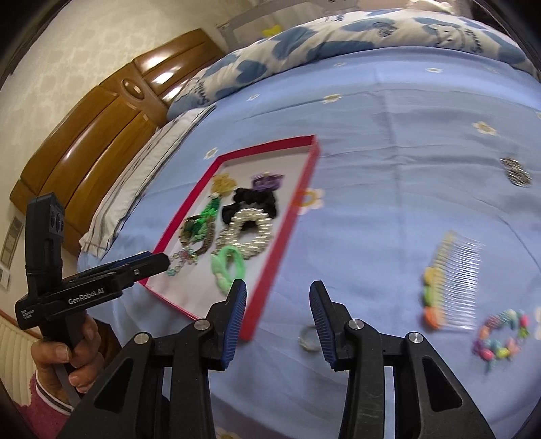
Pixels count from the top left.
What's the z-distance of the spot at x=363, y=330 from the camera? 7.1 centimeters
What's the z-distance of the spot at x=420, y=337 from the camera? 6.2 centimeters
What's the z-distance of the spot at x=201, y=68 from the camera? 108.9 centimeters
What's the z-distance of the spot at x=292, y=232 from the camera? 23.2 centimeters
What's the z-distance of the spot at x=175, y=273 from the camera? 27.9 centimeters
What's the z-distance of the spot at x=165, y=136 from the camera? 67.2 centimeters
